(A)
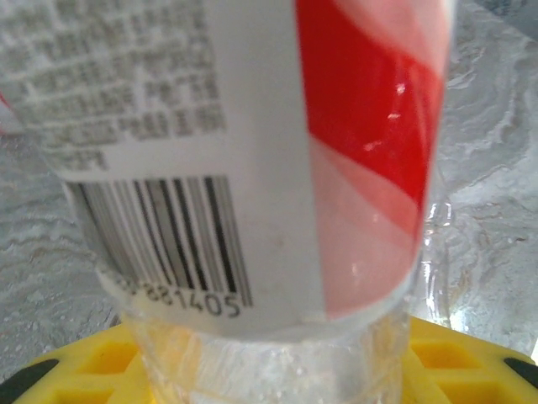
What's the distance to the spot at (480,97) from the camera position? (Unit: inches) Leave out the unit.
15.8

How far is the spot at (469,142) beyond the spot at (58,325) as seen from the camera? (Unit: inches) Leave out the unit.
5.2

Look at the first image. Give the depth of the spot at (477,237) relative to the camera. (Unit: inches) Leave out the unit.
12.9

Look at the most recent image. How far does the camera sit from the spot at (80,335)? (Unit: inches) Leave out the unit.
9.4

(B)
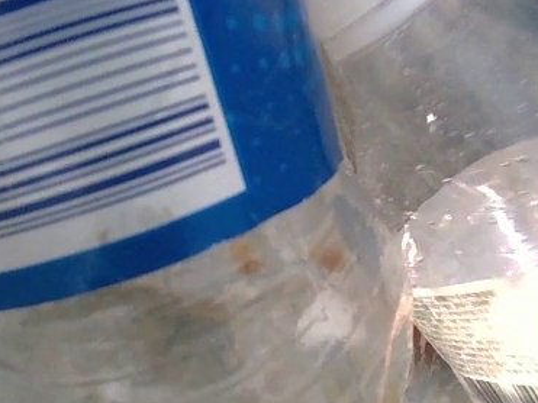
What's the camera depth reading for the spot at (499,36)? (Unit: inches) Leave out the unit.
4.8

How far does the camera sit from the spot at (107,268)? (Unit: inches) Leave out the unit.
2.3

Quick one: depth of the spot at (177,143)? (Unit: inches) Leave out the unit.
2.3

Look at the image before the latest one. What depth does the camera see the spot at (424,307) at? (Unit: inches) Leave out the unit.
11.4

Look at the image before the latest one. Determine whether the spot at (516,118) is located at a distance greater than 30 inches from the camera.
no

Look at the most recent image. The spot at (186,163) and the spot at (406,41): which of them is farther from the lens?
spot at (406,41)

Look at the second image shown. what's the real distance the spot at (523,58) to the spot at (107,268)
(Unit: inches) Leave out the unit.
3.9

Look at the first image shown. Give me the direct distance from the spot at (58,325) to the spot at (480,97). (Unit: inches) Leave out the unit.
19.5

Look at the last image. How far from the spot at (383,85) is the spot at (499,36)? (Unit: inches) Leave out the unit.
1.0

